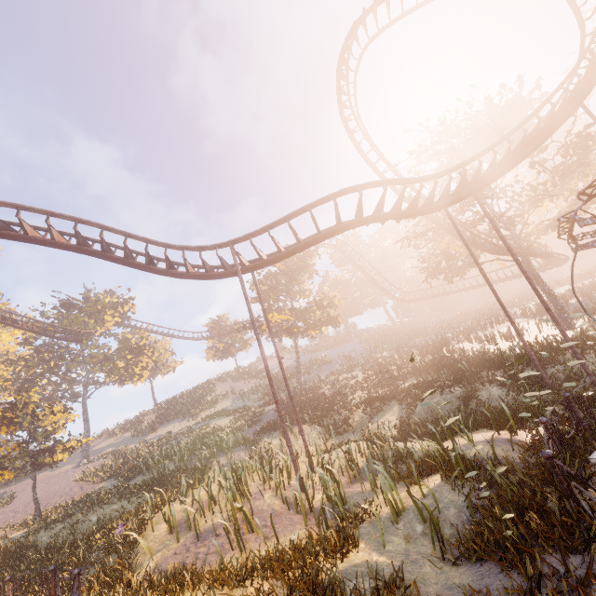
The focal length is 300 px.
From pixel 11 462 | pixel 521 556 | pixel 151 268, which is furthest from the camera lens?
pixel 11 462

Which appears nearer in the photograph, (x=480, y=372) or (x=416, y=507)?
(x=416, y=507)

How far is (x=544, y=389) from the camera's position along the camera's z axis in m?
11.9

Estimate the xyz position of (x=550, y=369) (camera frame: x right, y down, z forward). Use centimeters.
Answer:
(1106, 312, 1303)

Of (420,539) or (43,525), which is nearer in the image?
(420,539)

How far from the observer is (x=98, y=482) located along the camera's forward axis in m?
22.1

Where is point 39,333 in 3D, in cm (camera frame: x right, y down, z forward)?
(-2593, 360, 2991)

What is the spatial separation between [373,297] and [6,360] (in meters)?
70.9

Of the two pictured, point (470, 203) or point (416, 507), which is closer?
point (416, 507)

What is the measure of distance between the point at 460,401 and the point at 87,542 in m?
16.6

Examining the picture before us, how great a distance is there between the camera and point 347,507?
25.8ft

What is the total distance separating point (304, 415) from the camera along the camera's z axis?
21375 mm

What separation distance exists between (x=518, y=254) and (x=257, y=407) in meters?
27.8

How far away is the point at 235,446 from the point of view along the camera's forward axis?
19.5 m

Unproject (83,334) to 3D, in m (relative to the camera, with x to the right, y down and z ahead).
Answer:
(-25.17, 4.31, 34.94)

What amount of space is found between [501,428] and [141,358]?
37715mm

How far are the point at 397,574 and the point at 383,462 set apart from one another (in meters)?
6.62

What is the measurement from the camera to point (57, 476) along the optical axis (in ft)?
98.4

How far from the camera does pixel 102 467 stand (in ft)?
82.3

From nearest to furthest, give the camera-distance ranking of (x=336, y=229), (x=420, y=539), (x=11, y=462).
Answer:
(x=420, y=539)
(x=336, y=229)
(x=11, y=462)

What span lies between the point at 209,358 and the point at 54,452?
3622cm

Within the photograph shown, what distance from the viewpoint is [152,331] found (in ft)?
167

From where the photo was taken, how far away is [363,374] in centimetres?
3062
